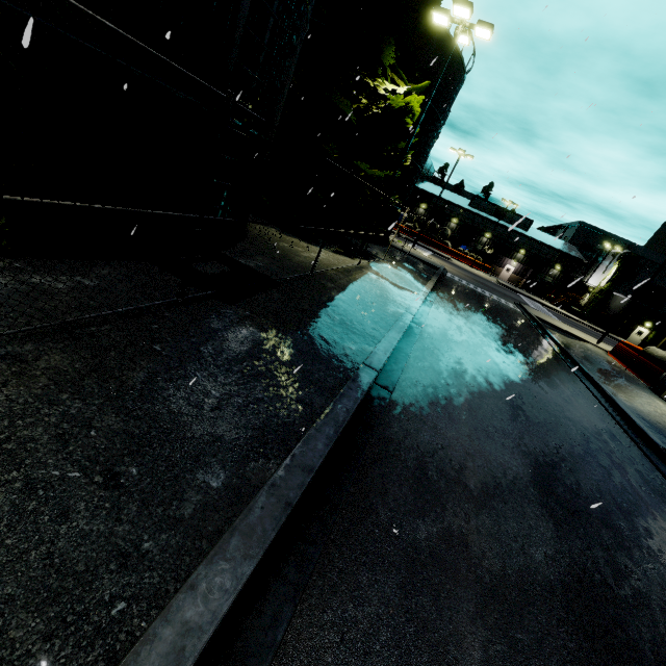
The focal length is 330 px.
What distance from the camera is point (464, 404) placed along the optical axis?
695 cm

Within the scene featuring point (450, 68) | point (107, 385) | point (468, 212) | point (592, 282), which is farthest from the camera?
point (468, 212)

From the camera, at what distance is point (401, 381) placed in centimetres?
668

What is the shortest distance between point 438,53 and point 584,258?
49.2 metres

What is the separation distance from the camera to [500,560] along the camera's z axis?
12.2ft

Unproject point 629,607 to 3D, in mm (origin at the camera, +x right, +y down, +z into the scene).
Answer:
(3462, 3207, 3895)

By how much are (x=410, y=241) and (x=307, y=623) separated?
4846 cm

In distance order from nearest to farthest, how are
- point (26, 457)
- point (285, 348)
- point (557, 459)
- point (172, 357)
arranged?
point (26, 457), point (172, 357), point (285, 348), point (557, 459)

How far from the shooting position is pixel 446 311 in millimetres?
14625

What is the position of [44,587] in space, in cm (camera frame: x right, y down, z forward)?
(-190, 167, 219)

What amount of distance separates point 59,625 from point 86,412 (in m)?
1.69

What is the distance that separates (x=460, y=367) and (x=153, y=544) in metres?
7.88

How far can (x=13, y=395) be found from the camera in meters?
3.00

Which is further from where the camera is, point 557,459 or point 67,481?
point 557,459

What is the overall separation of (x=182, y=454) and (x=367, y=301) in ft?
28.2

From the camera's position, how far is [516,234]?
180ft

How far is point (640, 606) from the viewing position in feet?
13.1

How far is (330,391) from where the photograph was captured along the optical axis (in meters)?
5.66

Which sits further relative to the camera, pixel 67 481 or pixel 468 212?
pixel 468 212

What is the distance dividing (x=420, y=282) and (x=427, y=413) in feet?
48.0

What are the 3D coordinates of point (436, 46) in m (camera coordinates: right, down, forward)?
(5.79, -16.03, 18.62)

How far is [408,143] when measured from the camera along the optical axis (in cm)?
1471

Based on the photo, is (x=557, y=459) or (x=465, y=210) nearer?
(x=557, y=459)
